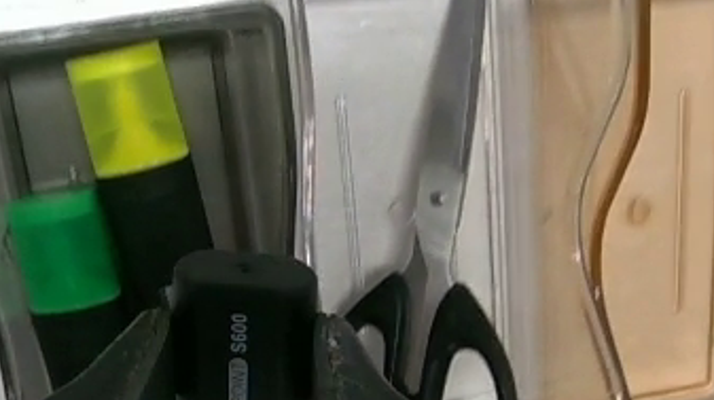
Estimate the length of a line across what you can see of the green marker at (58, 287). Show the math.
Physical span ≈ 2.5 cm
Edge pixels: (27, 295), (116, 273)
Apparent span = sqrt((116 - 27)^2 + (295 - 273)^2) = 92 px
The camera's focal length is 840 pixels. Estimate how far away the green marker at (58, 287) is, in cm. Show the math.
Depth = focal length * physical span / apparent span = 840 * 2.5 / 92 = 22.8 cm
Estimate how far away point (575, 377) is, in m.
0.291
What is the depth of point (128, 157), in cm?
22.7
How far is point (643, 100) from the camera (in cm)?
26.7
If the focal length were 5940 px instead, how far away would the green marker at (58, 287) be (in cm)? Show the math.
Depth = focal length * physical span / apparent span = 5940 * 2.5 / 92 = 161.4 cm
